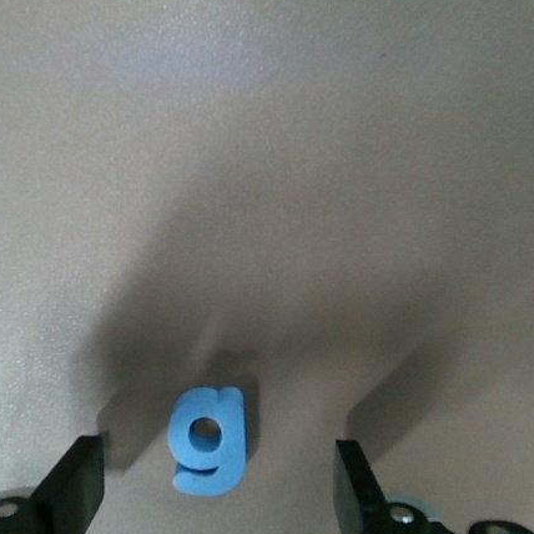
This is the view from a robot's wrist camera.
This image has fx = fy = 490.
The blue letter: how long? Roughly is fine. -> Maybe 3 cm.
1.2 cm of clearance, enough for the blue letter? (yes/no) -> no
